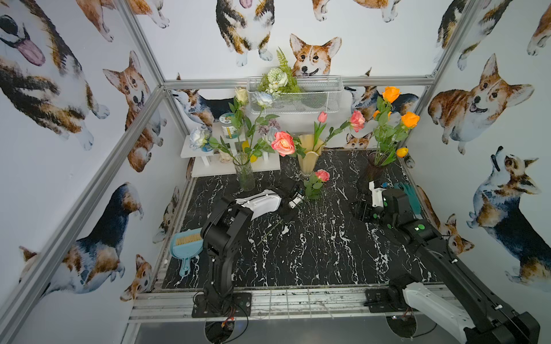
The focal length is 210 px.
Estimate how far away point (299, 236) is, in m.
0.917
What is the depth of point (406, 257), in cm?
85.7
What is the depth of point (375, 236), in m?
0.916
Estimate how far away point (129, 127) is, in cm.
74.2
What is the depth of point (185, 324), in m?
0.734
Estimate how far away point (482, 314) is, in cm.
41.3
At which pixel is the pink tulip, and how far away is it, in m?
(322, 117), 0.905 m
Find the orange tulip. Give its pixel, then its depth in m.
(401, 152), 0.807 m
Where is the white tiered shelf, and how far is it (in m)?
(229, 151), 0.916 m
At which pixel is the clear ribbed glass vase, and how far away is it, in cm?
(246, 180), 101.1 cm
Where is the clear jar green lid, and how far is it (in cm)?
(228, 130), 93.3 cm
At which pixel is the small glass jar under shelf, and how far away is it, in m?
(223, 157), 1.174 m
